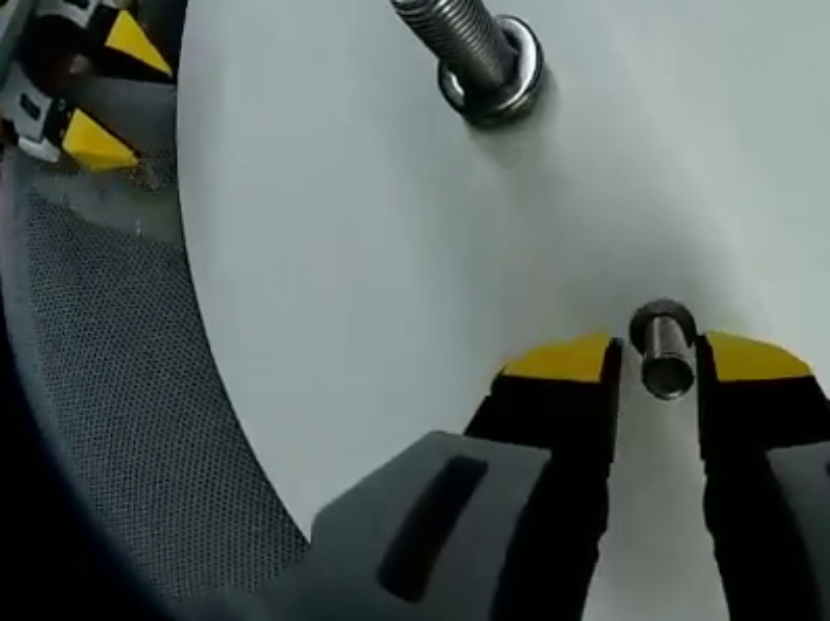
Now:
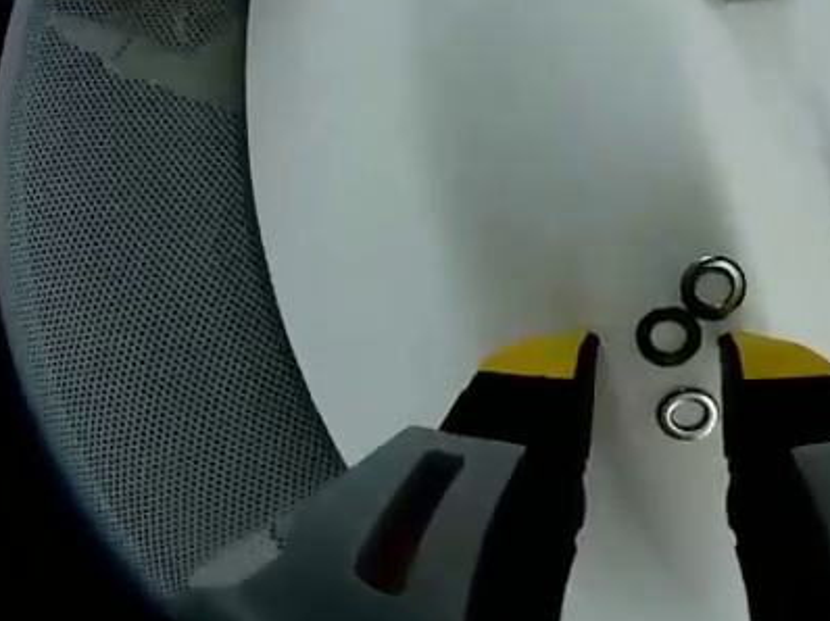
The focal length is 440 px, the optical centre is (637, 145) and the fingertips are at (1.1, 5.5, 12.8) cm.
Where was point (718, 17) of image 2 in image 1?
[484, 149]
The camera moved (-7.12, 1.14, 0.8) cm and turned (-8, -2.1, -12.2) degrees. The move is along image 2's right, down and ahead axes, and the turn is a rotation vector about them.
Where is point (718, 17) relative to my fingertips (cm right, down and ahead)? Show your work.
Match in image 1: (484, 149)
Lens distortion: small
Corrected for the turn = (484, 149) rotated by (8, 2.1, 12.2) degrees = (509, 57)
Parallax in x = 509 - 718 = -209 px
Pixels from centre = 509 - 637 = -128 px
Depth = (focal length × move right - pixels from centre × move ahead) / parallax = (440 × (-7.12) - (-128) × 0.8) / (-209) = (-3132.8 - (-102.4)) / (-209) = -3030.4 / (-209) = 14.5 cm
Right of the camera ≈ 2.8 cm
Down from the camera ≈ -4.4 cm
Offset = (right, down, depth) - fingertips = (2.8, -4.4, 14.5) - (1.1, 5.5, 12.8) = (1.7, -9.9, 1.7) cm
Between the fingers? no
